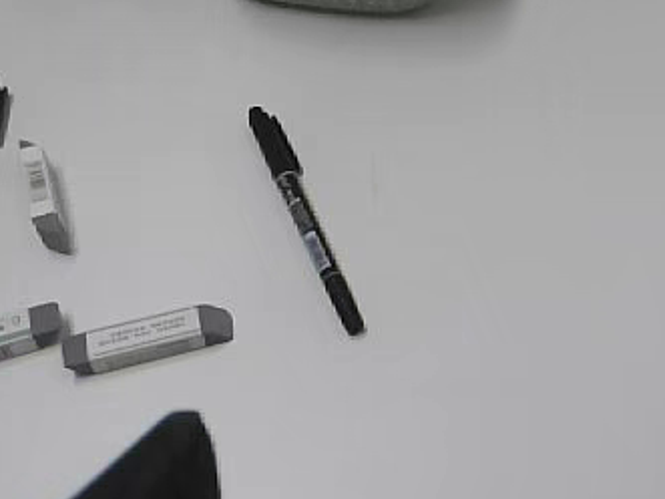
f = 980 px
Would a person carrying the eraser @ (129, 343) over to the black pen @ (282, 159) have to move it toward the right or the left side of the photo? right
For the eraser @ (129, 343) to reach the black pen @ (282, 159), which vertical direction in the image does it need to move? up
